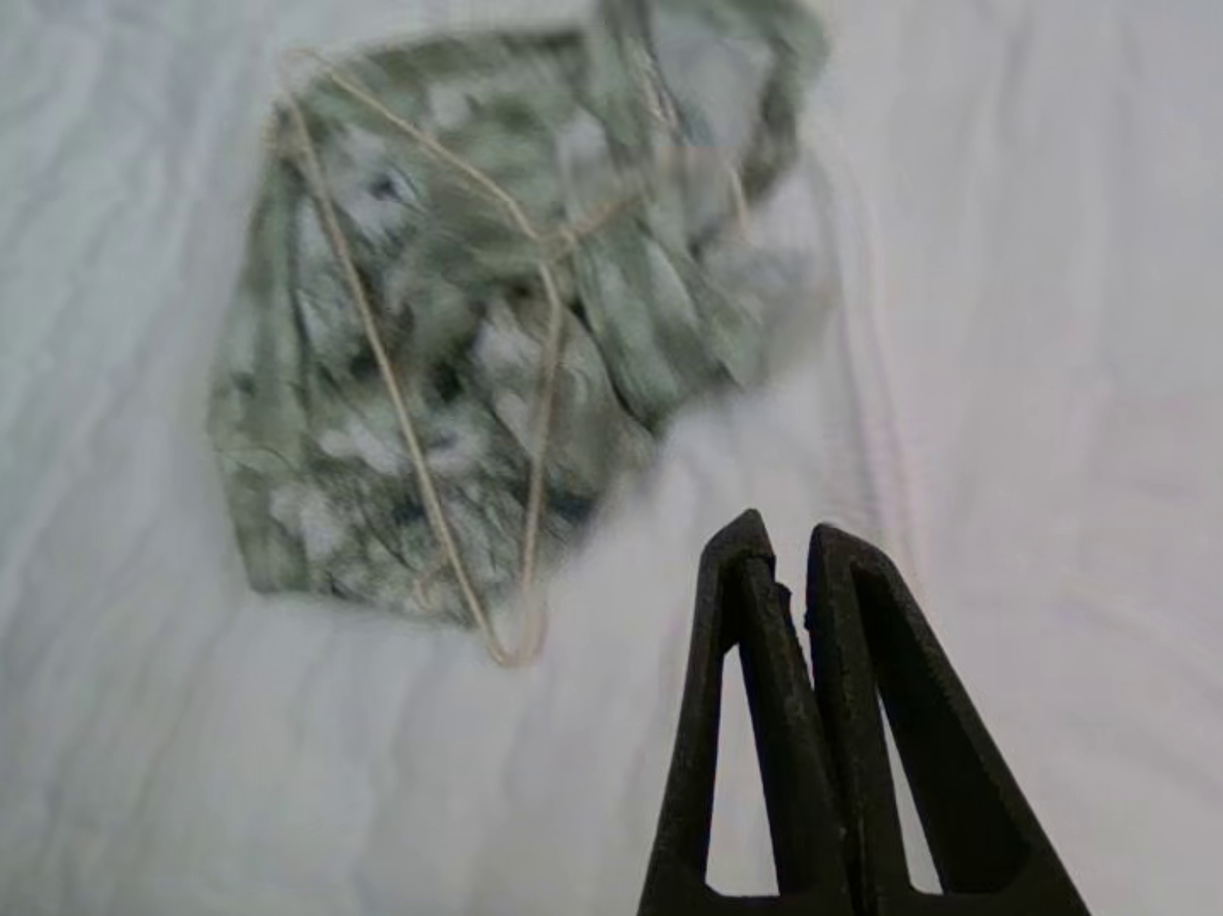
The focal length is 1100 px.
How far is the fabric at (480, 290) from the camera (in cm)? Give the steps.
Actual size ≈ 33.3 cm
Opposite edges: (244, 271), (799, 316)
Size in the image = √((799 − 244)² + (316 − 271)²) = 557 px
Distance from the camera = focal length × actual size / size in the image = 1100 × 33.3 / 557 = 65.8 cm
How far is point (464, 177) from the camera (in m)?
0.610
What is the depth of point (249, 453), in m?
0.607
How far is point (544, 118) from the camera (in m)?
0.624
